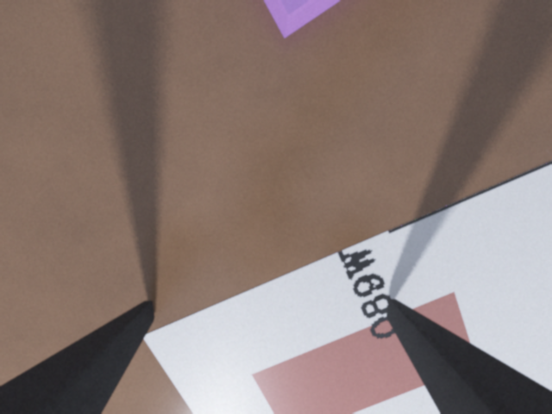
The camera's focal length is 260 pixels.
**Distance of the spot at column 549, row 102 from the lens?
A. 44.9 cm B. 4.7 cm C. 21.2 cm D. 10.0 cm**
D

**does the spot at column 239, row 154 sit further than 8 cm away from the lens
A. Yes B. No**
A

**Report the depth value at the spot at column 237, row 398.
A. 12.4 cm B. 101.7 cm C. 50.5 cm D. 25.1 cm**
A

